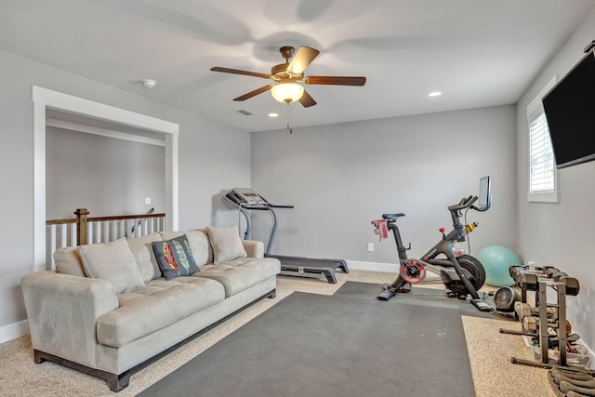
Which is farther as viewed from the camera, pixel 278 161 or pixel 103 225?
pixel 278 161

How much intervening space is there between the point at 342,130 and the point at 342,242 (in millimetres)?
1910

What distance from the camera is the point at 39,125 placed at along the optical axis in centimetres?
306

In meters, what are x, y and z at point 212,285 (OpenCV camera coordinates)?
(-0.73, 0.75, 2.86)

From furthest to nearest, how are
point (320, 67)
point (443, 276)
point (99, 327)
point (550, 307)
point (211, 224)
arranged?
point (211, 224) → point (443, 276) → point (320, 67) → point (550, 307) → point (99, 327)

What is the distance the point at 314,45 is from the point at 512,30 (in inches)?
59.5

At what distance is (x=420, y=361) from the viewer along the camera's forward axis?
2.42 m

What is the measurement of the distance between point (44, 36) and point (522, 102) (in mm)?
5090

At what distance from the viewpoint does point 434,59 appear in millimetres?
3053

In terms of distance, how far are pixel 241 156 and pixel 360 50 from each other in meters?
3.74

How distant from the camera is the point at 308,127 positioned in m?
5.94

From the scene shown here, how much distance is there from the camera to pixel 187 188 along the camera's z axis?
4.85 metres

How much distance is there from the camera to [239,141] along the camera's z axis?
613 centimetres

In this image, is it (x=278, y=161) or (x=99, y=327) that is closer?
(x=99, y=327)

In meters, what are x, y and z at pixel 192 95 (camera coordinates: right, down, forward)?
(-1.28, -1.26, 4.05)

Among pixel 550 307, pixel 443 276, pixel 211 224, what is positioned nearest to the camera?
pixel 550 307

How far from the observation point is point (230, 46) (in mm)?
2746

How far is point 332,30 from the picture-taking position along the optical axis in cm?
248

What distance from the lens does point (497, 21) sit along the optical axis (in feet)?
7.86

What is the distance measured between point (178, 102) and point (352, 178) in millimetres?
2933

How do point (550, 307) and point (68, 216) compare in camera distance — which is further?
point (68, 216)

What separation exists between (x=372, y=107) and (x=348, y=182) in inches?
55.4

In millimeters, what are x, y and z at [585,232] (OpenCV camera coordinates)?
(2039, 244, 2344)
